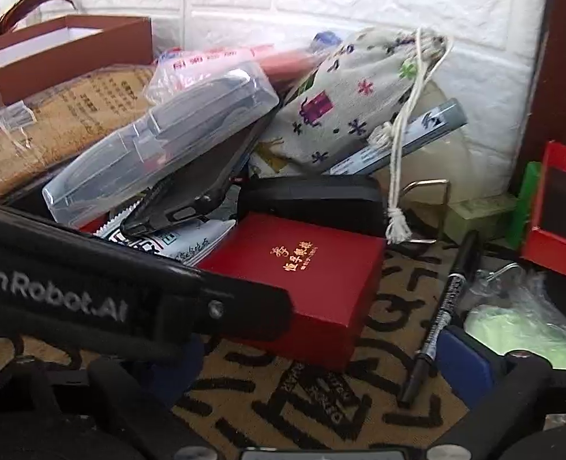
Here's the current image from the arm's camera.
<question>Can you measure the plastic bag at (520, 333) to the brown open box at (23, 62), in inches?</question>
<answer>About 15.3 in.</answer>
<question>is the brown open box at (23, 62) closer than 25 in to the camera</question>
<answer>Yes.</answer>
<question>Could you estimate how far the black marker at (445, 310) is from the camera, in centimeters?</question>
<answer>About 20.5 cm.</answer>
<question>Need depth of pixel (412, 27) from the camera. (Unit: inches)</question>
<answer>About 11.0 in.</answer>
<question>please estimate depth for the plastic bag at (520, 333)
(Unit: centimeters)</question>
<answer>About 18.4 cm.</answer>
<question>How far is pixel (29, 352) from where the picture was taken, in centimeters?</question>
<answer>About 19.3 cm.</answer>
